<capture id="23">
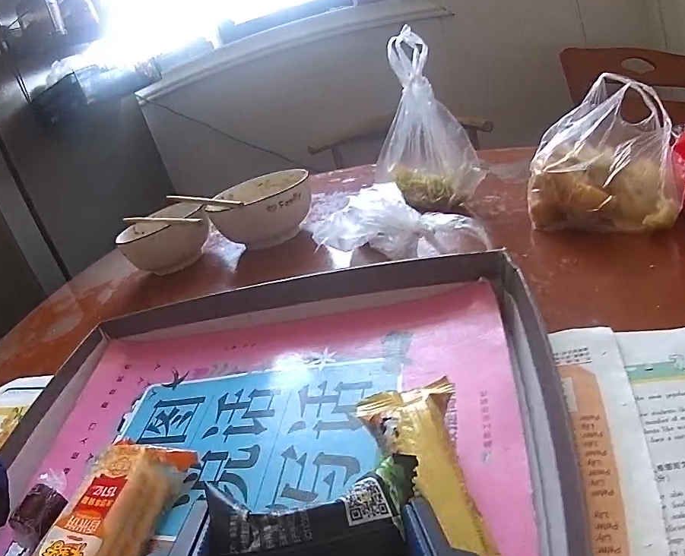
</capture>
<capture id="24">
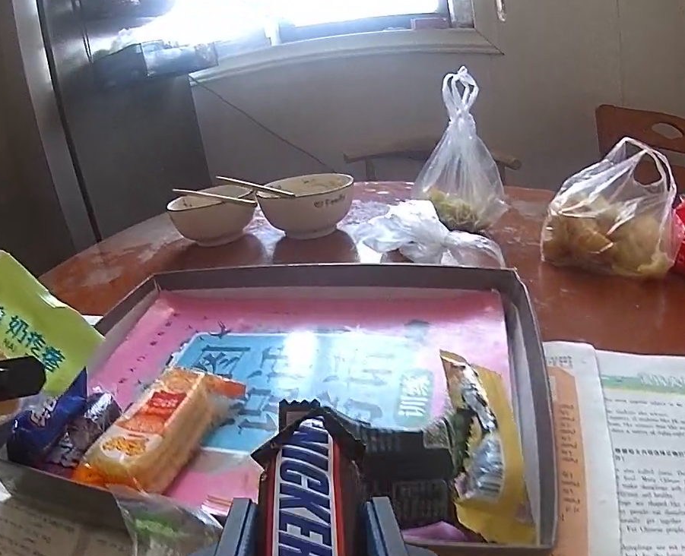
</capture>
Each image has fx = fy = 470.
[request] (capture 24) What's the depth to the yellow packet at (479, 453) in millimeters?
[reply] 176 mm
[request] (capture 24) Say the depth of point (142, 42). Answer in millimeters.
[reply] 909 mm
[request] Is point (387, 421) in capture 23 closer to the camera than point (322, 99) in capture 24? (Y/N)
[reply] Y
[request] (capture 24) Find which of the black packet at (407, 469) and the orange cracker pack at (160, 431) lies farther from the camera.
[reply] the orange cracker pack
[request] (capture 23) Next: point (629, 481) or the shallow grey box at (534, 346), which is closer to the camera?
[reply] point (629, 481)
